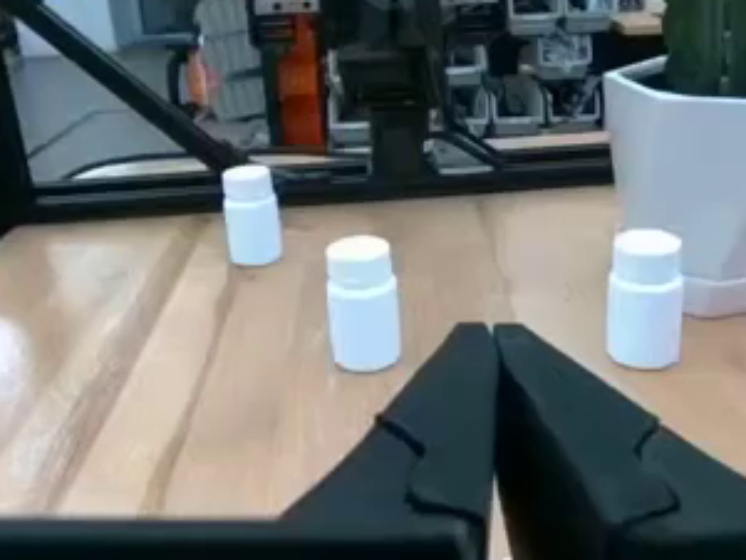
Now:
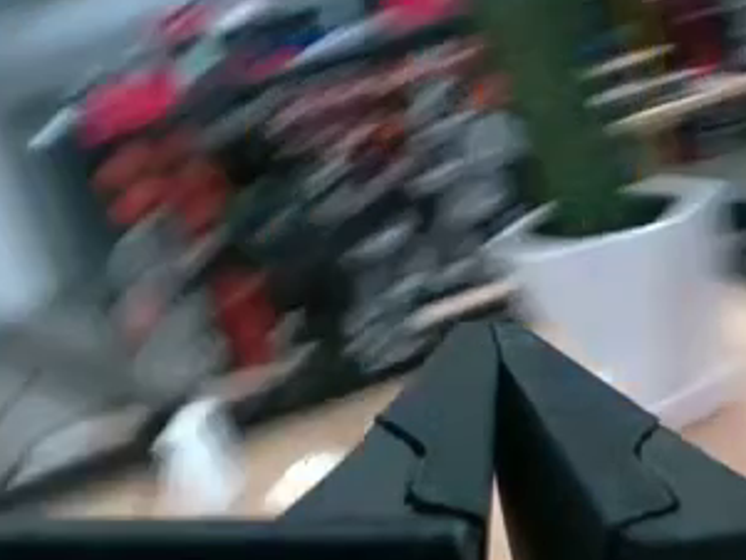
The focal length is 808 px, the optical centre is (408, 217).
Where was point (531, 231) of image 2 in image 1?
[639, 79]
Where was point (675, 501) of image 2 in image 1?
on the gripper
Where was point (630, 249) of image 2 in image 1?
out of view
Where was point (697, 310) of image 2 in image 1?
out of view
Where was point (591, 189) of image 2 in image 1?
[724, 47]
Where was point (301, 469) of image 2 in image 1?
[349, 248]
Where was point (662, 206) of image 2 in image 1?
out of view
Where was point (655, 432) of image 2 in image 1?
on the gripper
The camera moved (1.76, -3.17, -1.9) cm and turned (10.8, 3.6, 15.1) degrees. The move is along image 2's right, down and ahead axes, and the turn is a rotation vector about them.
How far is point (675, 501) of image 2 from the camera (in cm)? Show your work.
Match in image 1: it moves with the camera, so can't triangulate
Depth ≈ 6.0 cm
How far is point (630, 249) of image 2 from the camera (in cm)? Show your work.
Match in image 1: out of view, so can't triangulate
Depth ≈ 47.1 cm
